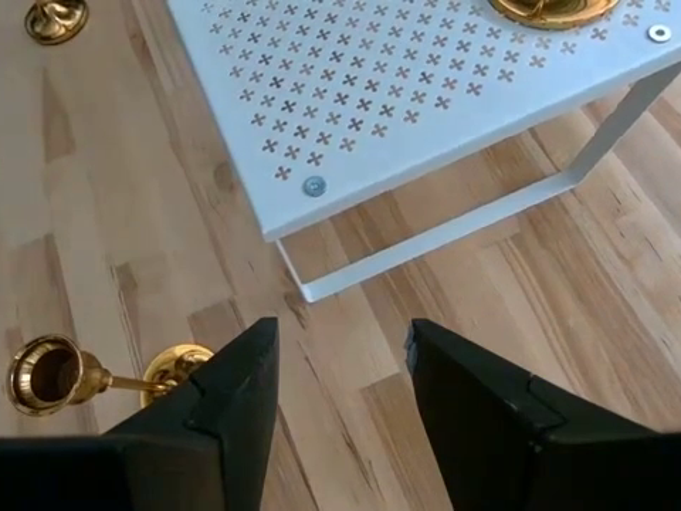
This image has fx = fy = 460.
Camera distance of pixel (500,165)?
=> about 14.8 in
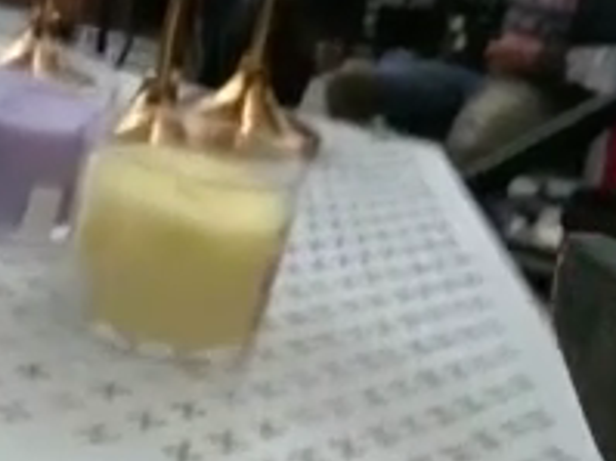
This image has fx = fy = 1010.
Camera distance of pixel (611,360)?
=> about 4.1 in
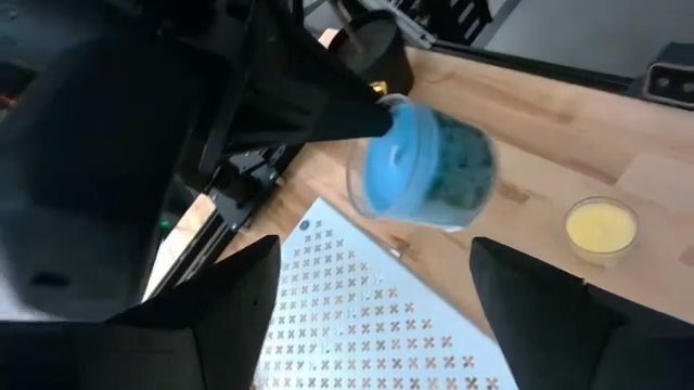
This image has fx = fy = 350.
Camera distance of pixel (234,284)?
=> about 2.9 in
